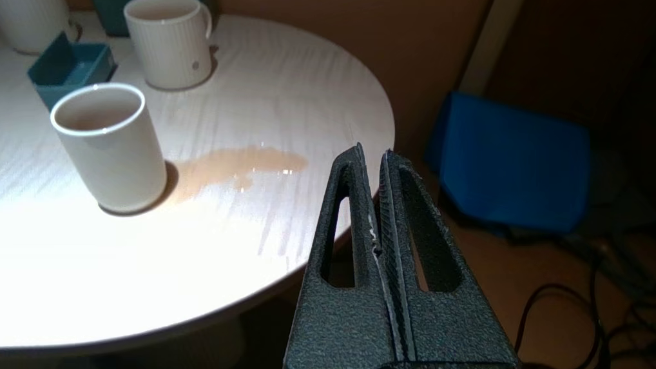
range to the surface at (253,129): 504 millimeters
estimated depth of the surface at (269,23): 724 millimeters
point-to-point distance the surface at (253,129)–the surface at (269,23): 309 millimeters
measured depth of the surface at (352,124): 511 millimeters
